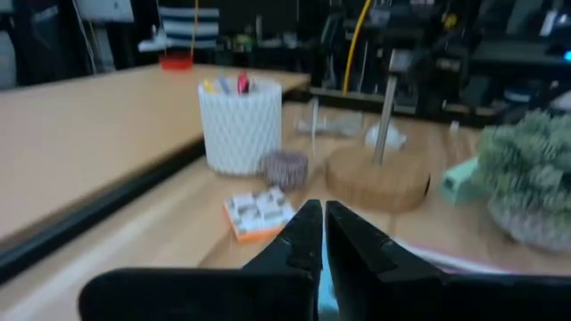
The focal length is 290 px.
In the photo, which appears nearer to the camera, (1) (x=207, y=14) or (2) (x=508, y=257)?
(2) (x=508, y=257)

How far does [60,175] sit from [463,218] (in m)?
0.57

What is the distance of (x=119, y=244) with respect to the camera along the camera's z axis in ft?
1.00

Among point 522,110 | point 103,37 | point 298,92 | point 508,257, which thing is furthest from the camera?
point 103,37

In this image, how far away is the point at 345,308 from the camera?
7.7 cm

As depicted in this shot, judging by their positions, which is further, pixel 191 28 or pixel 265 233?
pixel 191 28

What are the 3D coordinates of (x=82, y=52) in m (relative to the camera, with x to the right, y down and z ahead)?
(-2.619, -1.417, 3.637)

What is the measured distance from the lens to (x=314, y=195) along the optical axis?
392mm

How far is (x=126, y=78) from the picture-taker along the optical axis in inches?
40.49

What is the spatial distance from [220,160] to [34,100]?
70.4 centimetres

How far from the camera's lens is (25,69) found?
225.7 cm

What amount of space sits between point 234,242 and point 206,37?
2.20m

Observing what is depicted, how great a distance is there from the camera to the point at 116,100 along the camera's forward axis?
0.79m

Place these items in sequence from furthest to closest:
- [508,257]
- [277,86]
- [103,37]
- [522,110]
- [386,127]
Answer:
[103,37], [522,110], [277,86], [386,127], [508,257]

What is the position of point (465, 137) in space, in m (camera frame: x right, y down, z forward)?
(0.362, -0.052, 0.586)

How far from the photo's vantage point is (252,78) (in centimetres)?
46.8

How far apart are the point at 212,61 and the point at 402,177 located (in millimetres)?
2564

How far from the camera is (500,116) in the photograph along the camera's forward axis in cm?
61.5

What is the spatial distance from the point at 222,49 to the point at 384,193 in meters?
2.03

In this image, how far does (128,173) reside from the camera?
443 mm

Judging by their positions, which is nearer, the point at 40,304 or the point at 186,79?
the point at 40,304

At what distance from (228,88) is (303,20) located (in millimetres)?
3346

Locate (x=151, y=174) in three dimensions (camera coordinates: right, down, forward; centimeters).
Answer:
(-19.4, 1.6, 40.7)
